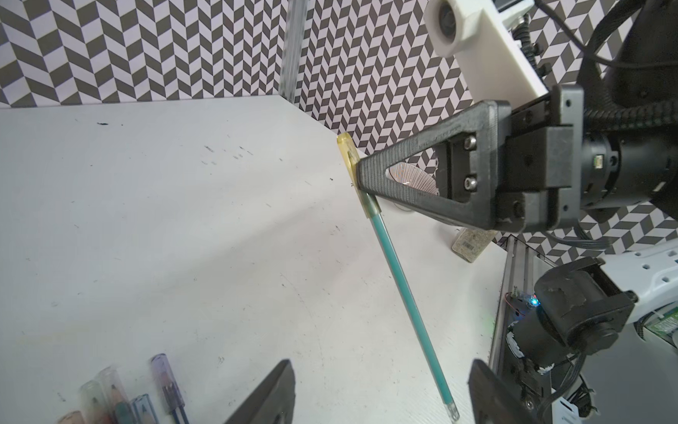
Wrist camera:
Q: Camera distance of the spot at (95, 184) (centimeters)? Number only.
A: 36.3
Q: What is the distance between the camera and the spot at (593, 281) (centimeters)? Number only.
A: 25.6
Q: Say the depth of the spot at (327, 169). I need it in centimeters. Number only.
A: 55.1
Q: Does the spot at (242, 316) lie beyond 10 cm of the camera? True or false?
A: True
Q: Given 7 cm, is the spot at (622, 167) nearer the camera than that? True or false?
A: False
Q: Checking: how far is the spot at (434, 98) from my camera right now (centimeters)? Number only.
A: 57.6
